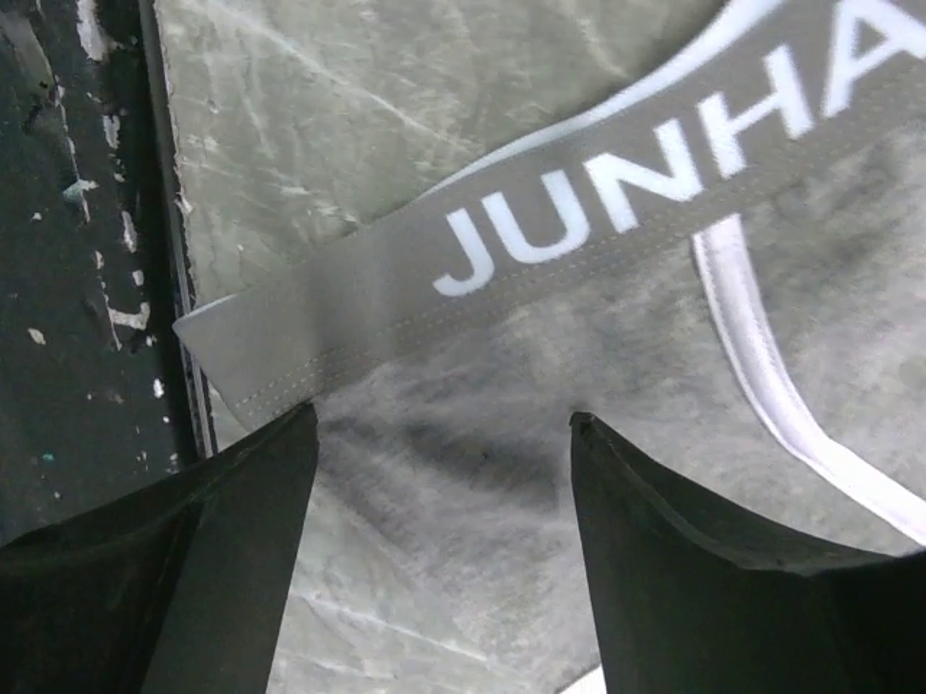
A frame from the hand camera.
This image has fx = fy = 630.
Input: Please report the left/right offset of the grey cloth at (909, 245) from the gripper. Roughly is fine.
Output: Maybe 10 cm to the right.
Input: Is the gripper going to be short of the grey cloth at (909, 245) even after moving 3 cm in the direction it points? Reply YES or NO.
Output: NO.
